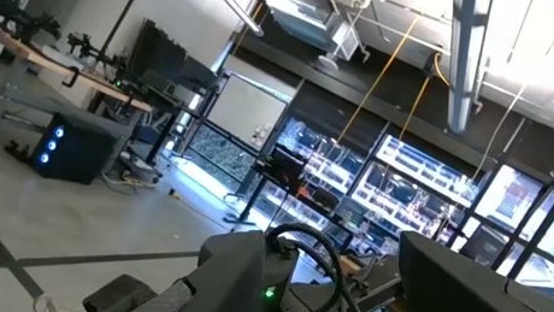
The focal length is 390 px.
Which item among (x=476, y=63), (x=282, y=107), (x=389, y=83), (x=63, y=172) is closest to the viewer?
(x=476, y=63)

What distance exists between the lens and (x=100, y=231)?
2850 mm

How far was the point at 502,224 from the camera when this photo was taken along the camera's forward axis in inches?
159.02

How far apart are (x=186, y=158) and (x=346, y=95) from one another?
2436 mm

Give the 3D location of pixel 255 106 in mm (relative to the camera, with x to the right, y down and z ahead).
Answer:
(-288, -683, 5550)

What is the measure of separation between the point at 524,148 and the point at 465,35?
231.0cm

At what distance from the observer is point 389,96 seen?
487.7 cm

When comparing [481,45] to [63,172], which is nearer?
[481,45]

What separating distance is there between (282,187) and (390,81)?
1.911 m

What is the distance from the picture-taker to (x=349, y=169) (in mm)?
4796

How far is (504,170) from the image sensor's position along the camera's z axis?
422.6cm

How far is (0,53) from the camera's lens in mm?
3227

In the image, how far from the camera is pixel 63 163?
10.717 ft

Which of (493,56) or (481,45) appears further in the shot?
(493,56)

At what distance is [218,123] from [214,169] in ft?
2.195

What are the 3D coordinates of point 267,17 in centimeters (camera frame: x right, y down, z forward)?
(-12.3, -199.6, 579.0)

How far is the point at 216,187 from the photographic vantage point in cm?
543.0

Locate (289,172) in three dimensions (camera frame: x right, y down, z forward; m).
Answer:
(0.161, 0.214, 4.831)

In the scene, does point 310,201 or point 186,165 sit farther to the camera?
point 186,165

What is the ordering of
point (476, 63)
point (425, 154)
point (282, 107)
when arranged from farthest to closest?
point (282, 107), point (425, 154), point (476, 63)

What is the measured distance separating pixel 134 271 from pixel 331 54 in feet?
12.094

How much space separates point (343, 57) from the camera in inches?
204.22

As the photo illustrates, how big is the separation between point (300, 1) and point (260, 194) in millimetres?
2392
